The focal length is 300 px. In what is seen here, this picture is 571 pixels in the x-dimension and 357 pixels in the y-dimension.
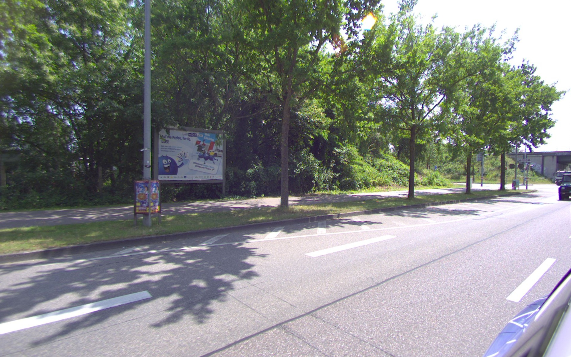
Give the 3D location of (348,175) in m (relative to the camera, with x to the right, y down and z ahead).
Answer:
(5.26, 0.00, 23.13)

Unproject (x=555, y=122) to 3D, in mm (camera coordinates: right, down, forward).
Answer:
(23358, -4353, 25151)

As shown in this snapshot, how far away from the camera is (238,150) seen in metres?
20.3

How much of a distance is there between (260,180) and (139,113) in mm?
7563

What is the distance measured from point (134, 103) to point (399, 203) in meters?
13.5

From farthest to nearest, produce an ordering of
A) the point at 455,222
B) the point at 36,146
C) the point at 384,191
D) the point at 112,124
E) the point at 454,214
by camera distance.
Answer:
the point at 384,191 > the point at 36,146 > the point at 112,124 > the point at 454,214 > the point at 455,222

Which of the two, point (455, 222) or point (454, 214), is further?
point (454, 214)

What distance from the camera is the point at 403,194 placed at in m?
21.1

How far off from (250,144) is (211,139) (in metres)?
8.43

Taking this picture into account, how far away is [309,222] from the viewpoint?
9.50 metres

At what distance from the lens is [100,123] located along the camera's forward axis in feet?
43.8

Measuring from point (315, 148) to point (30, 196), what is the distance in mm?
19965

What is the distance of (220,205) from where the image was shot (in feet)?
40.7

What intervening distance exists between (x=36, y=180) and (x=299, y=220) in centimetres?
1110

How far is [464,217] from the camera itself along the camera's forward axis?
10865mm

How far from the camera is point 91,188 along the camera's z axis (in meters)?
13.5

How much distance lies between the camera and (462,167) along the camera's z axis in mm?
79650

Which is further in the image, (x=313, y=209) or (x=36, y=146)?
(x=36, y=146)

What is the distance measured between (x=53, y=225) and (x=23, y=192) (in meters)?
7.81

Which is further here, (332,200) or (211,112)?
(211,112)

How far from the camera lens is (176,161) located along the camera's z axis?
598 inches

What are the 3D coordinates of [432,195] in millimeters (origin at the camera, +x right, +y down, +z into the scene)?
(10571, 1366, 20699)

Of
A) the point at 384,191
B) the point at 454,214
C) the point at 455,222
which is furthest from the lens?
the point at 384,191
